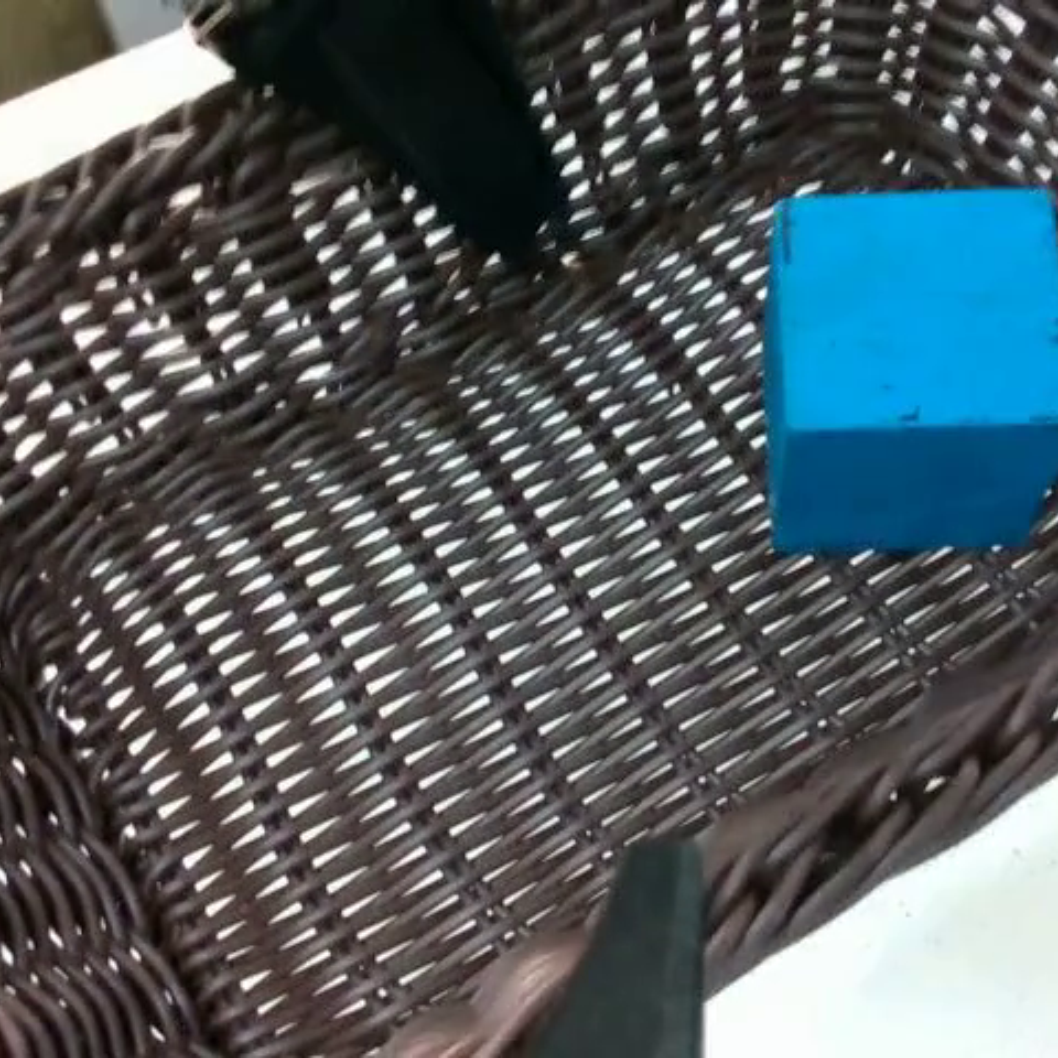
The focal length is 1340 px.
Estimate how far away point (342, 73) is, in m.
0.238
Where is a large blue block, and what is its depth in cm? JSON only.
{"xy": [922, 364], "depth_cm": 21.0}
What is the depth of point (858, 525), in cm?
24.3
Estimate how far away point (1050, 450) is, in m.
0.215
